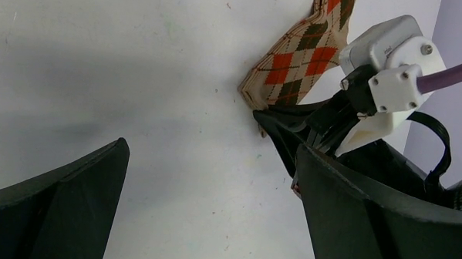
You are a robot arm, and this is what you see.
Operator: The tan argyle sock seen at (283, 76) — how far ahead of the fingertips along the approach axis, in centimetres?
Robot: 15.4 cm
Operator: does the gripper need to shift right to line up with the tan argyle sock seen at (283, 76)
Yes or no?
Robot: yes
